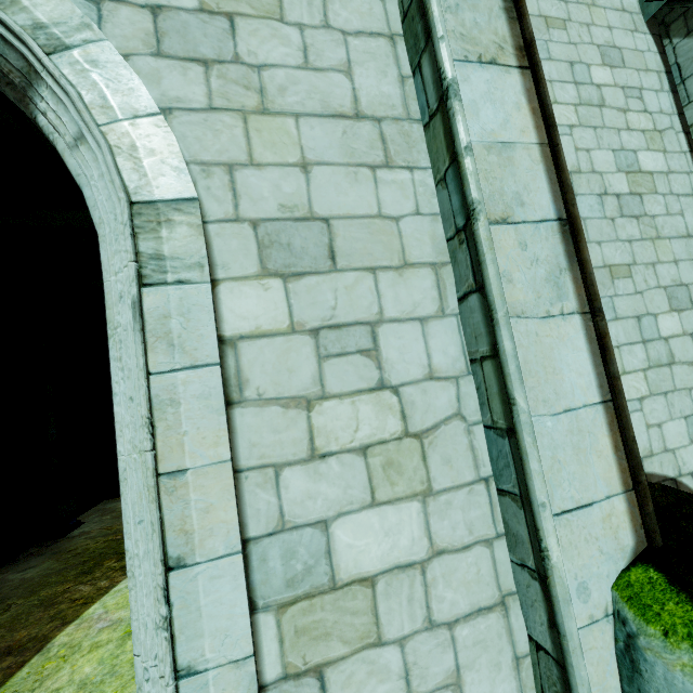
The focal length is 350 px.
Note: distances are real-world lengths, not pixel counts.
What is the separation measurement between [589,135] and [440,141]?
403 centimetres

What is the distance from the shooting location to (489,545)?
200cm

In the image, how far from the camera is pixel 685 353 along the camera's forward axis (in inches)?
177

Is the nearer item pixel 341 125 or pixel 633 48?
pixel 341 125

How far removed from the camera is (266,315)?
1.89 m

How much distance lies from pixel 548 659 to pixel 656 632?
0.57 meters

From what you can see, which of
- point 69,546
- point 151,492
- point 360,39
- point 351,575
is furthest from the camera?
point 69,546

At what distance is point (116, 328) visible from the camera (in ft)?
5.84

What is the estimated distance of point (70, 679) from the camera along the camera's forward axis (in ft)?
10.3

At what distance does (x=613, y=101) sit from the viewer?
4910 millimetres

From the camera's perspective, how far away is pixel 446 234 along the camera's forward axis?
7.28ft

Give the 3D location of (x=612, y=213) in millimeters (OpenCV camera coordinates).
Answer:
(3506, -1750, 4570)

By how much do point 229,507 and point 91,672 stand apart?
326 centimetres

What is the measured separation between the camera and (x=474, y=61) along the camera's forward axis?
209 centimetres

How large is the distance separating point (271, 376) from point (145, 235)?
36.9 inches

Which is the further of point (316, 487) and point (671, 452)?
point (671, 452)

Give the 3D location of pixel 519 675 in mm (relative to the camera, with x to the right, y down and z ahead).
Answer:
(961, 1828, 1928)

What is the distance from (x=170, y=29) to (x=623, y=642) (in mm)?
4043

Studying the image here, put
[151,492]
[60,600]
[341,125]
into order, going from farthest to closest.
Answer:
[60,600], [341,125], [151,492]

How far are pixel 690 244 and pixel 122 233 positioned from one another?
22.1 ft

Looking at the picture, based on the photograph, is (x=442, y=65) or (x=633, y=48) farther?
(x=633, y=48)

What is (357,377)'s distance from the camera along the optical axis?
6.41 feet

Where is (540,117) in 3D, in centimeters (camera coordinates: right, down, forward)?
(121, -142, 215)
